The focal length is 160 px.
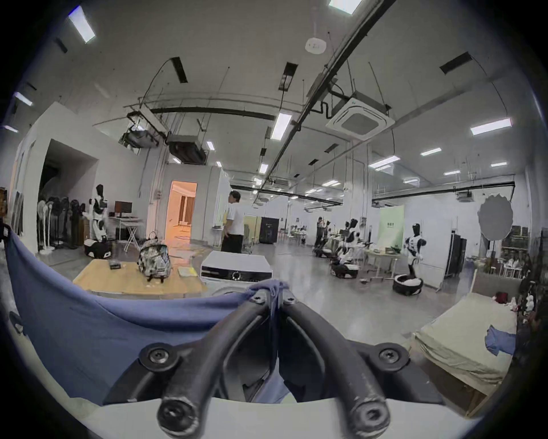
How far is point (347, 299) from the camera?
2.607 metres

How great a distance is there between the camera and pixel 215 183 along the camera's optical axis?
5.923 metres

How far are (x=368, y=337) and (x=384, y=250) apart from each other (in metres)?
3.277

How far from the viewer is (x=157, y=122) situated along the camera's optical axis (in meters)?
3.031

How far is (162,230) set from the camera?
212.79 inches

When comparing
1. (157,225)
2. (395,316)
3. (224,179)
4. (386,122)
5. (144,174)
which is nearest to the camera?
(395,316)

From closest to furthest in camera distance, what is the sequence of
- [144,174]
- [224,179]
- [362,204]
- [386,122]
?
[386,122] → [144,174] → [362,204] → [224,179]

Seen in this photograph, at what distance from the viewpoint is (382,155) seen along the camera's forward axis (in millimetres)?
5979

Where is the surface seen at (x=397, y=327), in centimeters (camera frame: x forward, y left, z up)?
(149.0, -173.9, -151.9)

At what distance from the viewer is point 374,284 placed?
10.760ft

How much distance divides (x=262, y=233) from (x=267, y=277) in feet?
21.826

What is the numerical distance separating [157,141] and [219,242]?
454.7cm

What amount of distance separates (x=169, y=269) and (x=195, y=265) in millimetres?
2657

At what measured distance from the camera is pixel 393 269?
3605 mm

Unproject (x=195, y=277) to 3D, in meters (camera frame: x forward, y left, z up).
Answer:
(1.145, 0.622, -0.461)

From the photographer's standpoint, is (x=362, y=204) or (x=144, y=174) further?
(x=362, y=204)

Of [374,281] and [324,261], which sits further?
[324,261]

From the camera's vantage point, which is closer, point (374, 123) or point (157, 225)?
point (374, 123)

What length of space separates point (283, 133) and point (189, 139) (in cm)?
295.6

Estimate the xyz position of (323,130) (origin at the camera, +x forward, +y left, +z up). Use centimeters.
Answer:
(552.8, -193.4, 346.6)

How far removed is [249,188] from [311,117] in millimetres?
4460

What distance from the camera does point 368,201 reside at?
6.088 metres

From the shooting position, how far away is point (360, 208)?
6075 millimetres
